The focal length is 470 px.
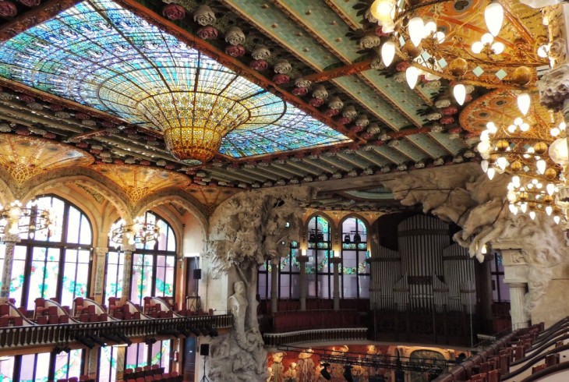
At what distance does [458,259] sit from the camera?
2084cm

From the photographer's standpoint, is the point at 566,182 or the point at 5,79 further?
the point at 5,79

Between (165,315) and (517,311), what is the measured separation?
12.4m

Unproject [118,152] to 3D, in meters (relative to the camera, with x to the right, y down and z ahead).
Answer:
(-5.28, -1.23, 14.92)

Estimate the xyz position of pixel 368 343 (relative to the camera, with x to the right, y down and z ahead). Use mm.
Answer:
(3923, 7134, 22000)

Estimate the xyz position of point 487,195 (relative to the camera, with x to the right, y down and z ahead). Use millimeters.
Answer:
(6087, 129, 14086)

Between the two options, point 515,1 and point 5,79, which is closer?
point 515,1

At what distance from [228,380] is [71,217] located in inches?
368

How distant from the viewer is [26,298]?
57.4 ft

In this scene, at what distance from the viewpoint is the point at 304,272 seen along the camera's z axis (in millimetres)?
23625

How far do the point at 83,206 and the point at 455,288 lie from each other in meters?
16.3

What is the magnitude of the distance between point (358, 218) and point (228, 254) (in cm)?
813

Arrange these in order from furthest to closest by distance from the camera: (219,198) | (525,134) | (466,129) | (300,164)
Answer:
(219,198), (300,164), (466,129), (525,134)

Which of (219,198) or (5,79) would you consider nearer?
(5,79)

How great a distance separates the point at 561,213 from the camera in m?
9.40

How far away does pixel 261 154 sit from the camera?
1495 cm

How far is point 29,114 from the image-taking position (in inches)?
455

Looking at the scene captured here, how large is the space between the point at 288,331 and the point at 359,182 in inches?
317

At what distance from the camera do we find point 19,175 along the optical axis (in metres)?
14.9

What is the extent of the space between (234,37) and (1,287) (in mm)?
12609

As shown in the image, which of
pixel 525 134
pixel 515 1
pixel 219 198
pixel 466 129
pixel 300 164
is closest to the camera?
pixel 515 1

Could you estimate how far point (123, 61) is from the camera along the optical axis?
28.4ft

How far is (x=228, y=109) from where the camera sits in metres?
10.3
